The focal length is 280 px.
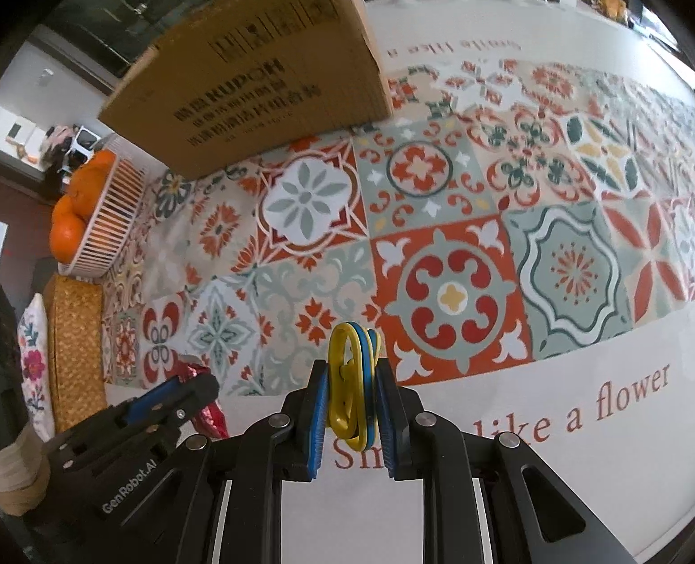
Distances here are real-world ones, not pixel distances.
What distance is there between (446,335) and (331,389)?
0.09 meters

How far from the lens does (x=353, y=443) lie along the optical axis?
0.333 ft

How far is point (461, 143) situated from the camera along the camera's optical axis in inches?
7.19

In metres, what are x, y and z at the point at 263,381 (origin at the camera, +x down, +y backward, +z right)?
(0.073, -0.188, -0.062)

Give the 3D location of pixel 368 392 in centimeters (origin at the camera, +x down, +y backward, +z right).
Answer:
(4.2, -9.8, 0.8)

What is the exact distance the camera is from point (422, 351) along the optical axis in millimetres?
160

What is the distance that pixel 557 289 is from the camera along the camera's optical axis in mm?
140

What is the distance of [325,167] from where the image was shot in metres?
0.21

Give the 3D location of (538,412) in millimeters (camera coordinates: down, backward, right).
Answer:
(80, -127, 119)

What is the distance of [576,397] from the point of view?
12.0cm

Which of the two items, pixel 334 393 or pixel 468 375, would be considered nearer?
pixel 334 393

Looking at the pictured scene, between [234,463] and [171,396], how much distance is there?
0.08 metres

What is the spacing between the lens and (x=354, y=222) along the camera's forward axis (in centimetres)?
19.4

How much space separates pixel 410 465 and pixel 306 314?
0.457 ft

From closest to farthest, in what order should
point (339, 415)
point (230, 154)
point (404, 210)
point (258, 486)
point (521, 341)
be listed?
point (258, 486) → point (339, 415) → point (521, 341) → point (404, 210) → point (230, 154)

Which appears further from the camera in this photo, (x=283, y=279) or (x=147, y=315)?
(x=147, y=315)

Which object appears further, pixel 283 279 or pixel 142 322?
pixel 142 322

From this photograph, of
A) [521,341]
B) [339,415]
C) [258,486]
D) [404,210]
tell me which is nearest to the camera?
[258,486]

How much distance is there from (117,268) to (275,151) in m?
0.30

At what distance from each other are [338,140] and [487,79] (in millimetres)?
165

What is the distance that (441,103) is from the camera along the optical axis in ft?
0.65

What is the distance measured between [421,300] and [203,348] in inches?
7.22

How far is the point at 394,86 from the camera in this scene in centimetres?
21.7
